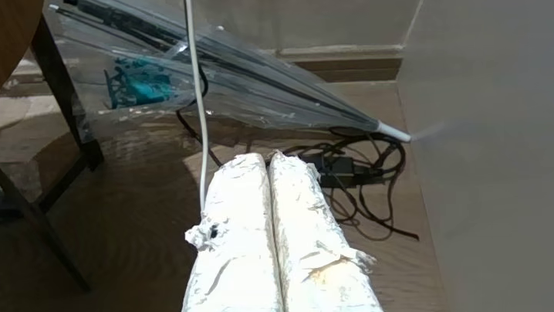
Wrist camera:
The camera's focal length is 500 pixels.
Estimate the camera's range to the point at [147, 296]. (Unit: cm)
The depth is 70.6 cm.
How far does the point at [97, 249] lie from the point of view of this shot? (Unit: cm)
73.9 cm, roughly.
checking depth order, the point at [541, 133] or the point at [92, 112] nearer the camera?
I'd say the point at [541, 133].
